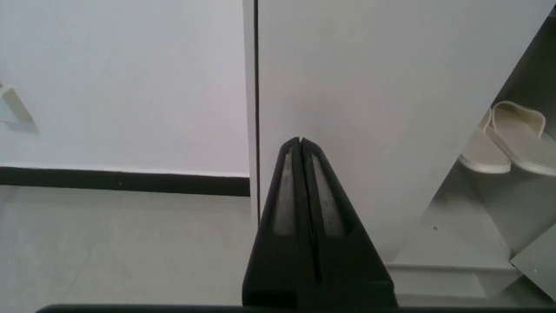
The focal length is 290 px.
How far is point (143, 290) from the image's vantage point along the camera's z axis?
0.556m

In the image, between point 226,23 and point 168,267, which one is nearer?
point 226,23

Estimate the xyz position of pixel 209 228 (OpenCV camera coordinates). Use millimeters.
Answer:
(-152, 156, 652)

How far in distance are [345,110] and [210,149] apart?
413 millimetres

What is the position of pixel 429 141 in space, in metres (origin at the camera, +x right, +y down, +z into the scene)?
(0.161, -0.020, 0.296)

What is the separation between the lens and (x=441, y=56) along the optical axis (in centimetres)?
23.5

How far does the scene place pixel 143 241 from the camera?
0.626 metres

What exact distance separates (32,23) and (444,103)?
2.030 ft

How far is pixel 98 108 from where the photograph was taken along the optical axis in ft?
1.857

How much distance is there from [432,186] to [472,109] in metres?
0.108

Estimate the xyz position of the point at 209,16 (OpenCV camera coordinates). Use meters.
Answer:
(-0.105, -0.228, 0.448)

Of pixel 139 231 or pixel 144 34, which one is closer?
pixel 144 34

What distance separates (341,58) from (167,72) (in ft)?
1.246

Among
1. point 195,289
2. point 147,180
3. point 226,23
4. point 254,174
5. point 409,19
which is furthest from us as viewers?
point 147,180

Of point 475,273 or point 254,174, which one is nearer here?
point 254,174

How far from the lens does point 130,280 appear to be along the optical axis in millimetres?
568

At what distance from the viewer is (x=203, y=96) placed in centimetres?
54.1

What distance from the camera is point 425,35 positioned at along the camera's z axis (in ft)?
0.733

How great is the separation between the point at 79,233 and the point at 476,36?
30.45 inches

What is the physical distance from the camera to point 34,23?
0.467 meters

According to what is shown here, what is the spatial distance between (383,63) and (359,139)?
82 mm

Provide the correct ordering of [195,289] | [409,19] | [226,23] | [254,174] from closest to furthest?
[409,19] → [254,174] → [226,23] → [195,289]

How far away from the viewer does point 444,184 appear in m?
0.598
